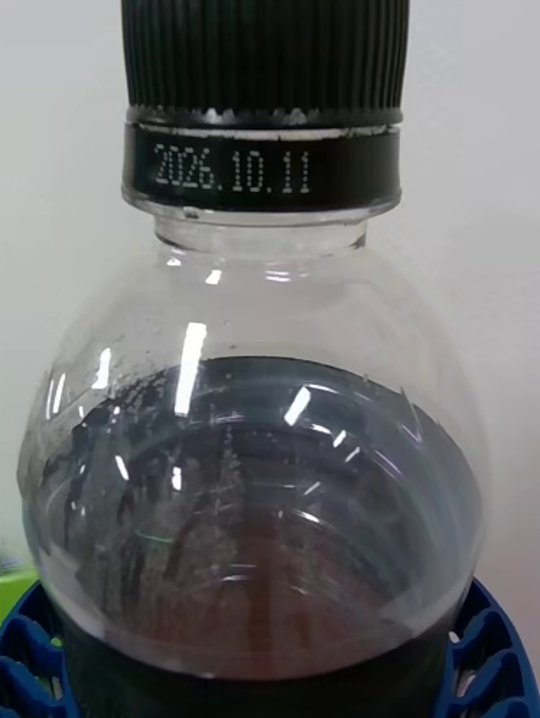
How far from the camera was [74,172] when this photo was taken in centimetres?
24.4

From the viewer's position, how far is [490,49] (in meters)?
0.18

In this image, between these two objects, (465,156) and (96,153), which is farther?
(96,153)

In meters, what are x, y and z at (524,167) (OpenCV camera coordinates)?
(0.082, -0.062, 0.185)

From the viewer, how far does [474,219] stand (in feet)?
0.64

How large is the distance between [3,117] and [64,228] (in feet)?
0.18

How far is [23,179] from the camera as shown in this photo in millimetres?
259

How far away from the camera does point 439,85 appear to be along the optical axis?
0.18m

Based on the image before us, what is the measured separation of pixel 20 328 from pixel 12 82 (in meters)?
0.12

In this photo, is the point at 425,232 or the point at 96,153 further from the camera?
the point at 96,153

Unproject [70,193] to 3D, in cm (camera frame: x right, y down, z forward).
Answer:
(-8.9, -7.3, 24.9)

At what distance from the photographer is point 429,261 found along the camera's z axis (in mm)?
205

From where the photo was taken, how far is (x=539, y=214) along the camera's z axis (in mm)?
189

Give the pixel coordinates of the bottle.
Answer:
(256,476)

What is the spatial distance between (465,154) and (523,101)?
0.072 ft

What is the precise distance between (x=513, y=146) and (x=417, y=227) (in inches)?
1.51

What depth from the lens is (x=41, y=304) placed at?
284 mm
